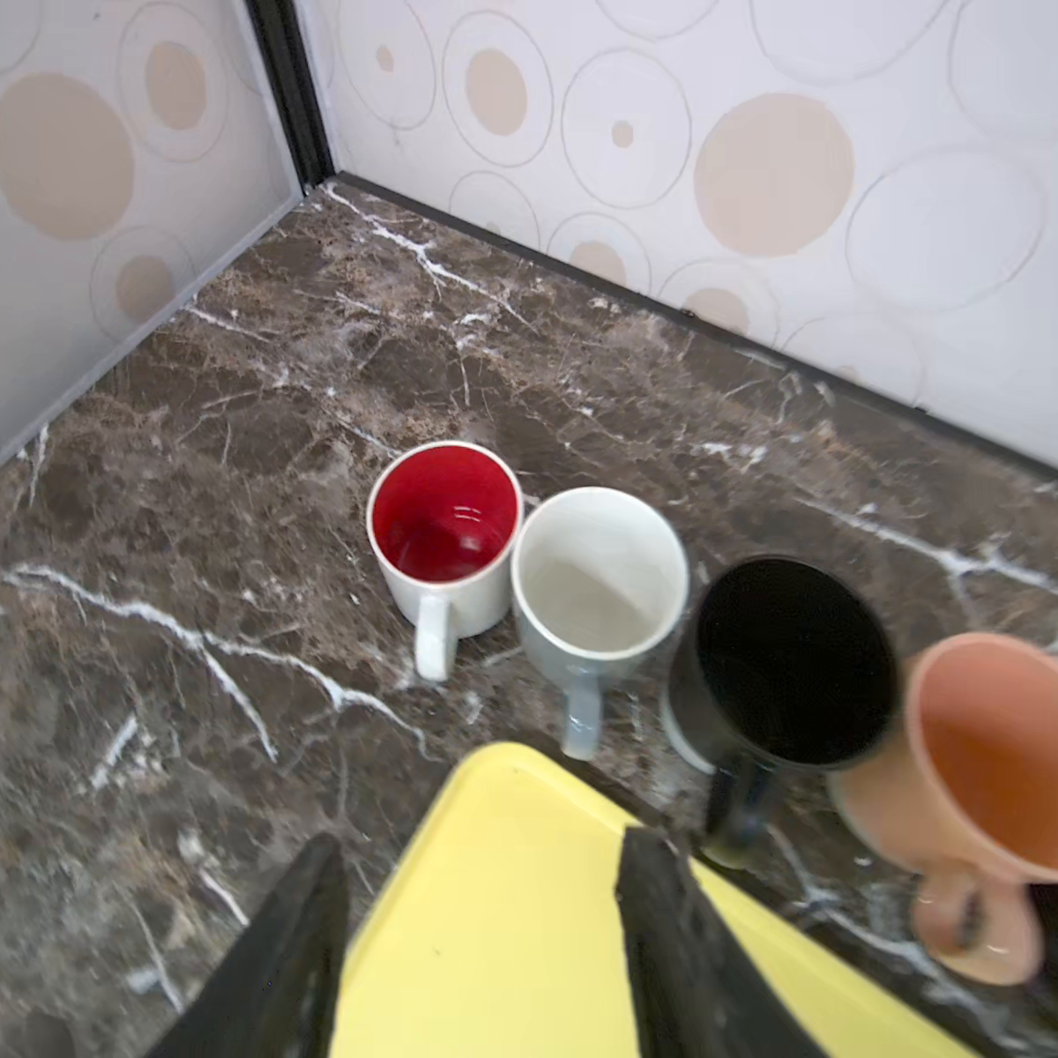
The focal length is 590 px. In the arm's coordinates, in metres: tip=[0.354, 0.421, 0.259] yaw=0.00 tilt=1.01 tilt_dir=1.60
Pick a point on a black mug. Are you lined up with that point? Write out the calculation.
Black mug: at (793, 659)
Spot straight below the gripper: (504, 890)
Error right in the image ~ 0.158 m
Error up in the image ~ 0.096 m
Image right, in the arm's axes = (cos(yaw), sin(yaw)) = (cos(0.00), sin(0.00)) = (1.000, 0.000)
Image up, in the arm's axes = (-sin(yaw), cos(yaw)) = (0.000, 1.000)
Move = error right * image right + error up * image up = 0.158 * (1.000, 0.000) + 0.096 * (0.000, 1.000) = (0.158, 0.096) m
Goal = tip + move = (0.354, 0.421) + (0.158, 0.096) = (0.512, 0.517) m
Distance to move = sqrt(0.158**2 + 0.096**2) = 0.185 m
Lined up (within 0.02 m)? 0.185 >= 0.02, so no
